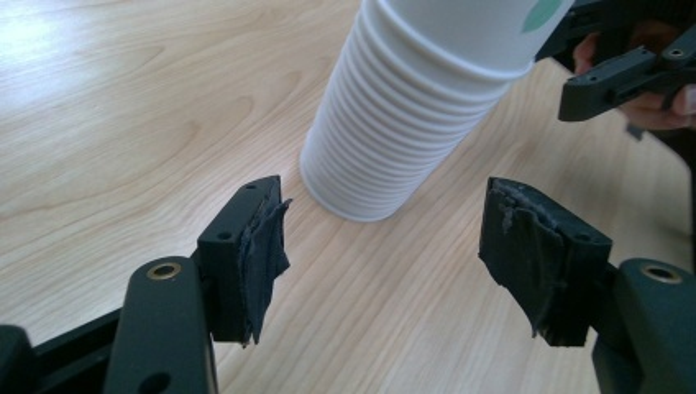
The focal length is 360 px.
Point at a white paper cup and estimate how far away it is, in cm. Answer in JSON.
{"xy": [409, 96], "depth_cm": 13.8}
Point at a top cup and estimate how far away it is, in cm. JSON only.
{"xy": [448, 23], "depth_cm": 11.9}
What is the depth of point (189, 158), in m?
0.194
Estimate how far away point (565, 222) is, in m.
0.076
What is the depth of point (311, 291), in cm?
17.9
